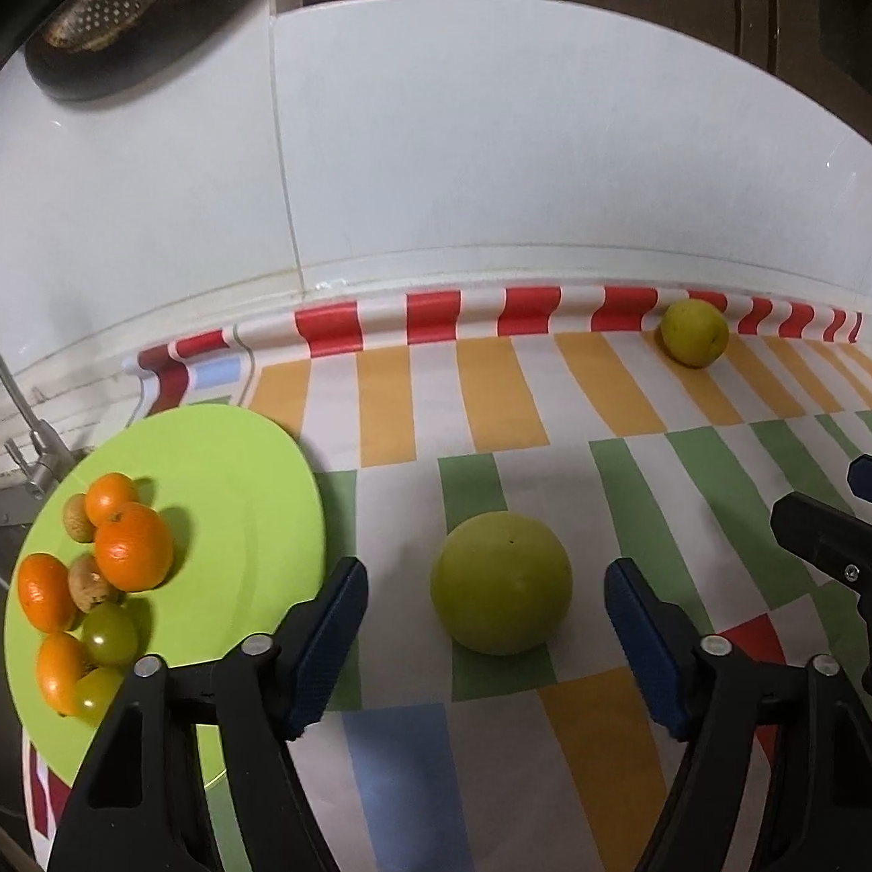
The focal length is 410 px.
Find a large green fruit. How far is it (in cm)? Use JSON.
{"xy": [501, 582], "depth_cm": 11.7}
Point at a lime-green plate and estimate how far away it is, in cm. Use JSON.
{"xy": [249, 498], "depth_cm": 16.9}
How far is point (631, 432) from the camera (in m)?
0.219
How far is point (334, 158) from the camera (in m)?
0.191
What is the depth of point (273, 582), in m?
0.139
